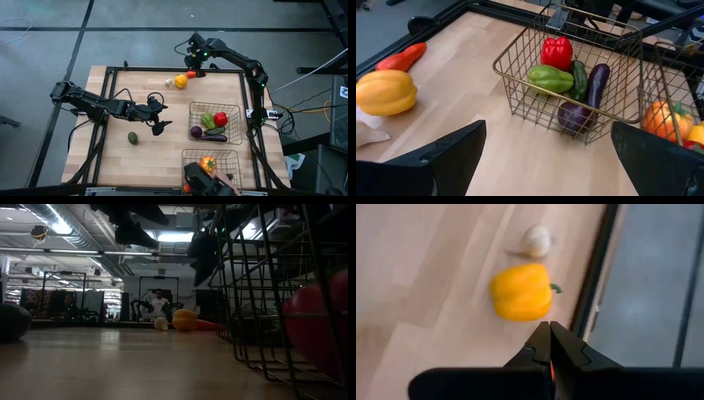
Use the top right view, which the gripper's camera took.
Input: If the hand keeps moving straight where it points, how far until the fingertips are level with the yellow pepper at column 386, row 92? Use centimetres.
Output: Around 17.0 centimetres to go.
Input: What is the two-direction offset between the gripper axis and the orange pepper at column 402, row 58? Use centimetres.
Output: The offset is 29.1 centimetres left and 1.1 centimetres up.
Input: If we only count the gripper's forward direction, how far is the orange pepper at column 402, row 58 from the fingertips? Use centimetres.
Output: The orange pepper at column 402, row 58: 28.8 centimetres.
Input: what sideways move puts the gripper in line with the yellow pepper at column 386, row 92? Use centimetres.
Output: Roughly 24.5 centimetres left for the yellow pepper at column 386, row 92.
